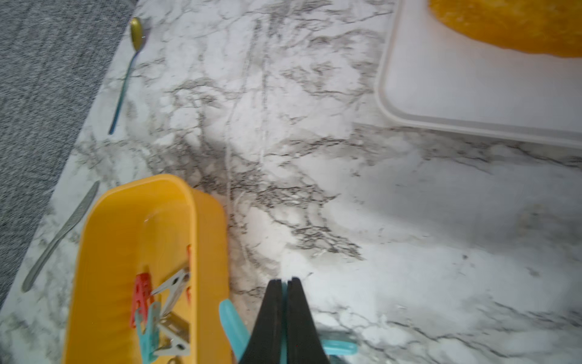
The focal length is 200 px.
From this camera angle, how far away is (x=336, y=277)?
18.6 centimetres

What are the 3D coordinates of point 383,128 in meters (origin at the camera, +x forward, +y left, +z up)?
(0.199, -0.098, 0.044)

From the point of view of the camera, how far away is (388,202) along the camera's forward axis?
0.183m

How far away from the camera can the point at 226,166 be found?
0.844 feet

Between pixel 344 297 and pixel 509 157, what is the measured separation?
0.169m

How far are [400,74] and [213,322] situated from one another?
27.6cm

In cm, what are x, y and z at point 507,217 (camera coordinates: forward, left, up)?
(15.3, -16.8, -2.9)

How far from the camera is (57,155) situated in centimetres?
45.3

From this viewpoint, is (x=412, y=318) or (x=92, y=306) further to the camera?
(x=92, y=306)

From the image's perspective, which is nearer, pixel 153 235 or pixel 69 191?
pixel 153 235

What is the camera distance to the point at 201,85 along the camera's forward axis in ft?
1.002

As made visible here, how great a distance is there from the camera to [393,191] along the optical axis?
0.184 metres

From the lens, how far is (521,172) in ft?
0.509

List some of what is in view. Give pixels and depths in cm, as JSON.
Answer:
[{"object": "grey knife", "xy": [62, 233], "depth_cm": 35.4}, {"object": "white tray", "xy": [473, 104], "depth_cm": 17.3}, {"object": "yellow-orange storage box", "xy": [207, 236], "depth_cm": 18.9}, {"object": "teal clothespin", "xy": [233, 325], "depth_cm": 9.2}, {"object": "spoon", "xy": [128, 72], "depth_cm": 38.4}]

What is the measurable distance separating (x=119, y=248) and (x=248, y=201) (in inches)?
6.75

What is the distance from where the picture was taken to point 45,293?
33.7cm

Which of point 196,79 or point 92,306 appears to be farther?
point 196,79

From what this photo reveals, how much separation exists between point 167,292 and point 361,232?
0.770 ft
